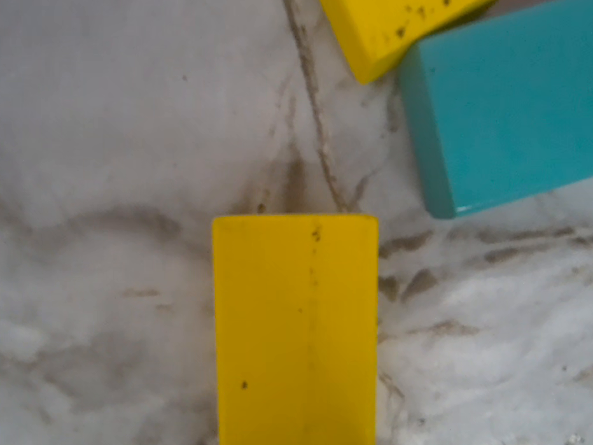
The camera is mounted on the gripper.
What depth would a depth sensor at the camera report for the point at [48, 417]?
A) 9 centimetres
B) 5 centimetres
A
What depth would a depth sensor at the camera report for the point at [149, 19]?
A) 9 centimetres
B) 19 centimetres
A
What depth would a depth sensor at the camera report for the point at [533, 11]?
A) 5 centimetres
B) 8 centimetres
B
What depth would a depth sensor at the camera report for the point at [40, 259]?
A) 3 centimetres
B) 5 centimetres
C) 9 centimetres
C
